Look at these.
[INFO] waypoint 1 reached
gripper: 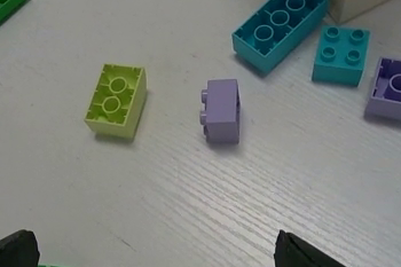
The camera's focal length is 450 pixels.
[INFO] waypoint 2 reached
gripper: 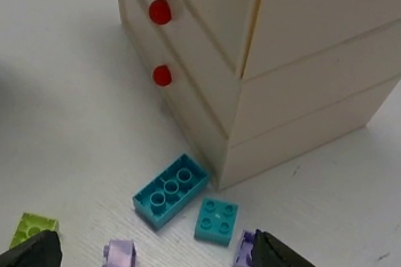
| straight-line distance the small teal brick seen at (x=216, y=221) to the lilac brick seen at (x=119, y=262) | 90 mm. |
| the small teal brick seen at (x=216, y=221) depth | 384 mm. |
